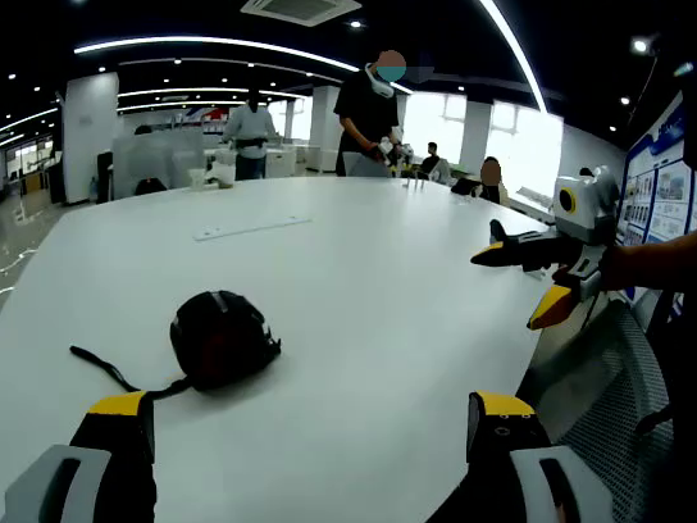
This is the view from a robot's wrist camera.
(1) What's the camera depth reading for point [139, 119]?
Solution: Roughly 427.9 cm
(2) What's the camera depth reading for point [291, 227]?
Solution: Roughly 64.7 cm
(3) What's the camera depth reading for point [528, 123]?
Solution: Roughly 393.7 cm
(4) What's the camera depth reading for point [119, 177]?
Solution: Roughly 81.8 cm
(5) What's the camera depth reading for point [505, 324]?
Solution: Roughly 38.6 cm
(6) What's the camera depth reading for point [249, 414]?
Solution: Roughly 20.3 cm
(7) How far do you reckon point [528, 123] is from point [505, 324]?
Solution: Roughly 561.7 cm
